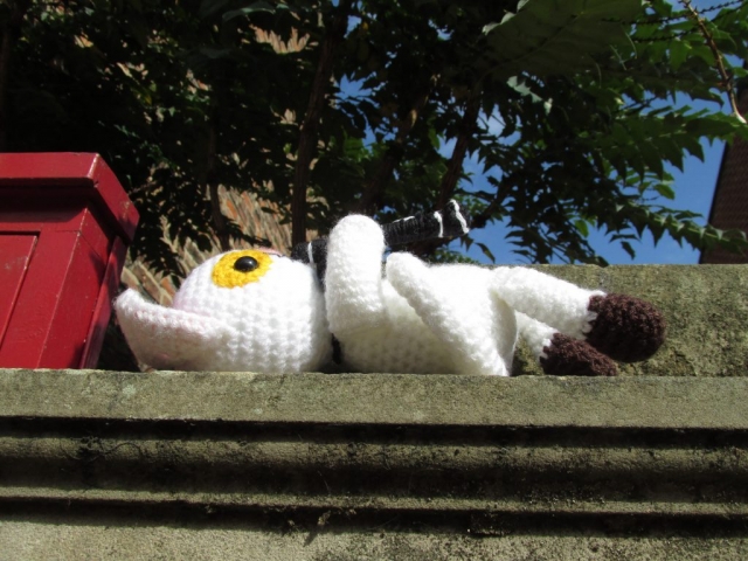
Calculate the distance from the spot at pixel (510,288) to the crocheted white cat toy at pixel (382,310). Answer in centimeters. Roughly 6.0 centimetres.
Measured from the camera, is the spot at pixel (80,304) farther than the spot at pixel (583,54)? No
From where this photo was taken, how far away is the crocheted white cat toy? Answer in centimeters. I'd estimate 49.7 centimetres.
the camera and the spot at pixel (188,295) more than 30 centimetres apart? Yes
